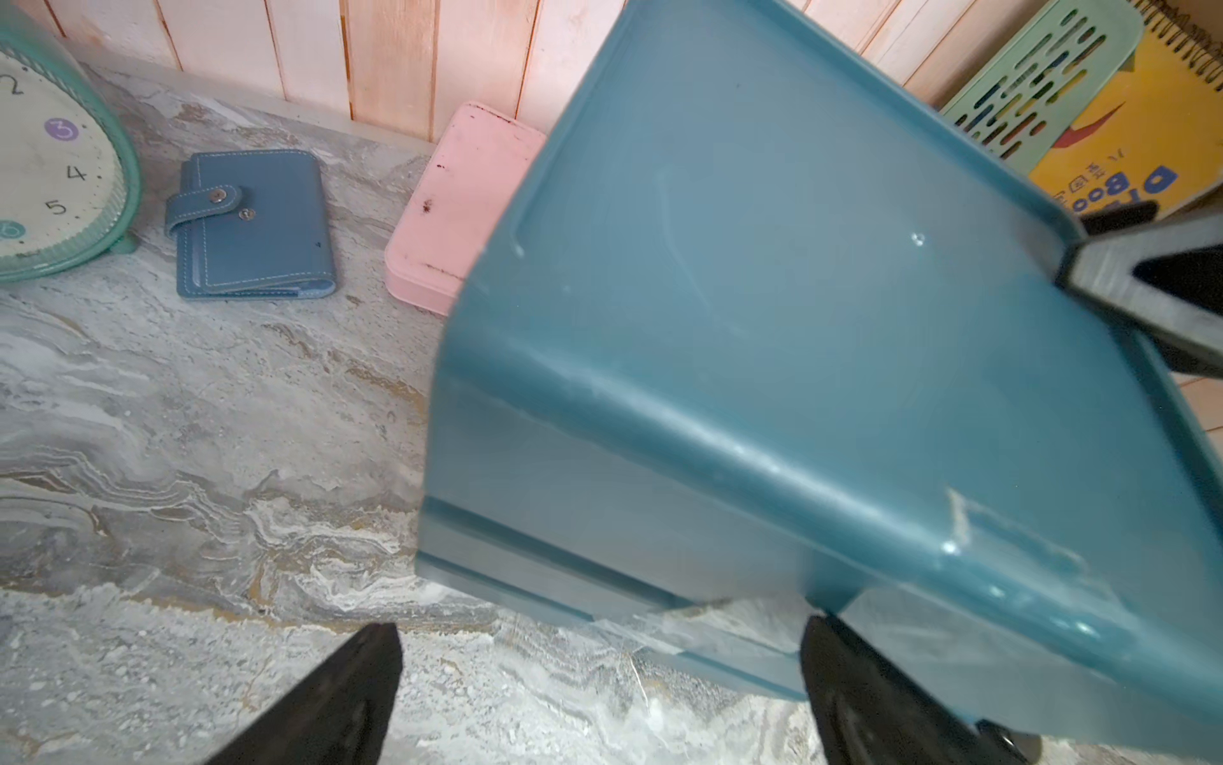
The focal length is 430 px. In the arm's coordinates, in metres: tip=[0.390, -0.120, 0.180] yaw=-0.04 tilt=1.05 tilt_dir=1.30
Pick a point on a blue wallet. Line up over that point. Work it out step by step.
Blue wallet: at (248, 208)
Spot straight below the gripper: (488, 651)
Offset right in the picture ≈ -0.180 m
Offset up in the picture ≈ 0.226 m
Picture right, in the arm's axes = (cos(yaw), sin(yaw)) = (cos(-0.04), sin(-0.04)) = (0.999, -0.040)
Picture up, in the arm's axes = (-sin(yaw), cos(yaw)) = (0.040, 0.999)
Move = offset right × picture right + offset up × picture up = -0.180 × (0.999, -0.040) + 0.226 × (0.040, 0.999) = (-0.171, 0.233) m
New position = tip + move = (0.390, -0.120) + (-0.171, 0.233) = (0.219, 0.113) m
Distance to move = √((-0.171)² + 0.233²) = 0.289 m
Lined up before the move (within 0.02 m)? 0.289 ≥ 0.02, so no
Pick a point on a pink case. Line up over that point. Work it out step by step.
Pink case: at (486, 152)
Spot straight below the gripper: (488, 651)
Offset right in the picture ≈ -0.049 m
Offset up in the picture ≈ 0.331 m
Picture right, in the arm's axes = (cos(yaw), sin(yaw)) = (cos(-0.04), sin(-0.04)) = (0.999, -0.040)
Picture up, in the arm's axes = (-sin(yaw), cos(yaw)) = (0.040, 0.999)
Move = offset right × picture right + offset up × picture up = -0.049 × (0.999, -0.040) + 0.331 × (0.040, 0.999) = (-0.036, 0.333) m
New position = tip + move = (0.390, -0.120) + (-0.036, 0.333) = (0.354, 0.213) m
Distance to move = √((-0.036)² + 0.333²) = 0.335 m
Lined up before the move (within 0.02 m)? 0.335 ≥ 0.02, so no
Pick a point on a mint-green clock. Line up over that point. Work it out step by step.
Mint-green clock: at (91, 176)
Spot straight below the gripper: (488, 651)
Offset right in the picture ≈ -0.229 m
Offset up in the picture ≈ 0.193 m
Picture right, in the arm's axes = (cos(yaw), sin(yaw)) = (cos(-0.04), sin(-0.04)) = (0.999, -0.040)
Picture up, in the arm's axes = (-sin(yaw), cos(yaw)) = (0.040, 0.999)
Move = offset right × picture right + offset up × picture up = -0.229 × (0.999, -0.040) + 0.193 × (0.040, 0.999) = (-0.221, 0.202) m
New position = tip + move = (0.390, -0.120) + (-0.221, 0.202) = (0.169, 0.082) m
Distance to move = √((-0.221)² + 0.202²) = 0.299 m
Lined up before the move (within 0.02 m)? 0.299 ≥ 0.02, so no
